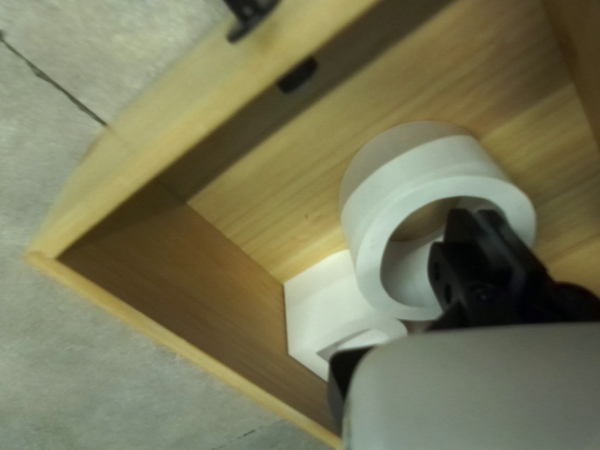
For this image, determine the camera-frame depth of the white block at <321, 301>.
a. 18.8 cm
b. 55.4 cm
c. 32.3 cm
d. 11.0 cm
a.

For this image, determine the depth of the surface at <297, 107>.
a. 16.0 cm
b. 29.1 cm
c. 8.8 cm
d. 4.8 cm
a.

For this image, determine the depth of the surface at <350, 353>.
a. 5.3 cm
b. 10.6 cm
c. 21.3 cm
b.

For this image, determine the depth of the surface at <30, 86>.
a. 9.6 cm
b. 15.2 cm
b.

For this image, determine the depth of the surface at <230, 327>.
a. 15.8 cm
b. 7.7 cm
a.

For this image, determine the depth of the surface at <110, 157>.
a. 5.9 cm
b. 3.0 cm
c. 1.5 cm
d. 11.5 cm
d.

